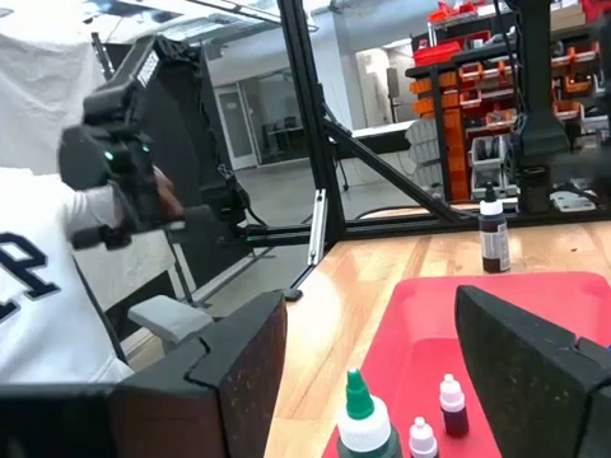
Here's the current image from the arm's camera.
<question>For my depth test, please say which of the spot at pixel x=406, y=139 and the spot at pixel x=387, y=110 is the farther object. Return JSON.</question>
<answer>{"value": "spot at pixel x=387, y=110"}</answer>
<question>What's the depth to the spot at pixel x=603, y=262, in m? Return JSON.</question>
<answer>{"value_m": 0.48}</answer>
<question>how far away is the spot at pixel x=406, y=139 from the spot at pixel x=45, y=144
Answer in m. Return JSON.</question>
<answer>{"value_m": 1.61}</answer>
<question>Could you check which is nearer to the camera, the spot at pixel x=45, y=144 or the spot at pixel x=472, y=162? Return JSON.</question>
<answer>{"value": "spot at pixel x=45, y=144"}</answer>
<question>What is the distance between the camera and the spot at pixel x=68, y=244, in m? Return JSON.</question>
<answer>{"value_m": 0.49}</answer>
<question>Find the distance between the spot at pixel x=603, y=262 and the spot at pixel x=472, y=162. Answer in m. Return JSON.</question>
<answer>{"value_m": 1.58}</answer>
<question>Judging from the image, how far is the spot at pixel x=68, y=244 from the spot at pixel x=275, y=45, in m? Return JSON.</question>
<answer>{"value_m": 3.65}</answer>
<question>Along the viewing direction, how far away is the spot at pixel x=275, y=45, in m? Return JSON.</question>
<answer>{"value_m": 3.74}</answer>
